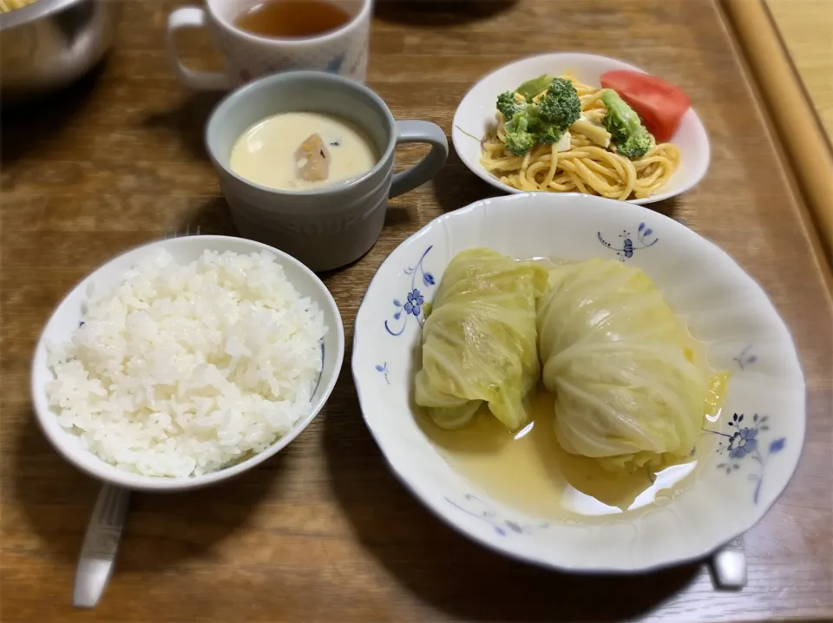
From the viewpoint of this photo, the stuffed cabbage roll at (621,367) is 39.0 cm away.
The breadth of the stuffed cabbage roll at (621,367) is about 6.8 cm.
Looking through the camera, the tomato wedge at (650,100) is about 51.7 cm away.
